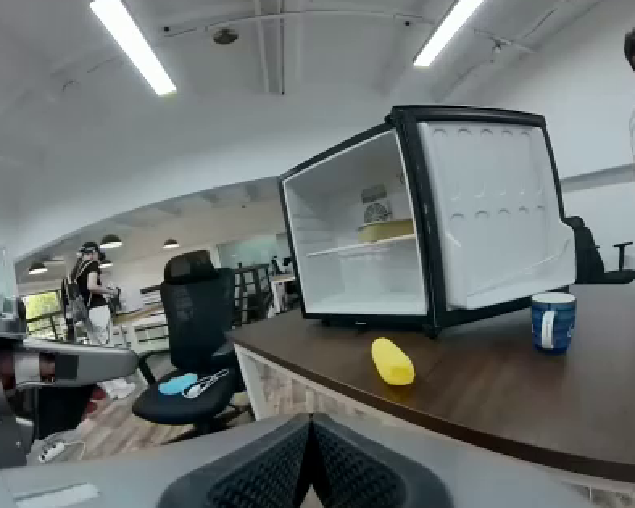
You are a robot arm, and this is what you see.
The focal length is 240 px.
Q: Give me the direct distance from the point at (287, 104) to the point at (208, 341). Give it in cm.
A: 332.7 centimeters
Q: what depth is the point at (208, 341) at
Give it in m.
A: 1.233 meters
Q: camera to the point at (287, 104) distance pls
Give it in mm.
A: 3259 millimeters
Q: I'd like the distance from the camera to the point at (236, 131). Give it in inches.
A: 123.4 inches
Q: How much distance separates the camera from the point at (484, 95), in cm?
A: 296.8 centimeters
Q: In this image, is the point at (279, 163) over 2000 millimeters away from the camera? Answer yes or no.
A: yes
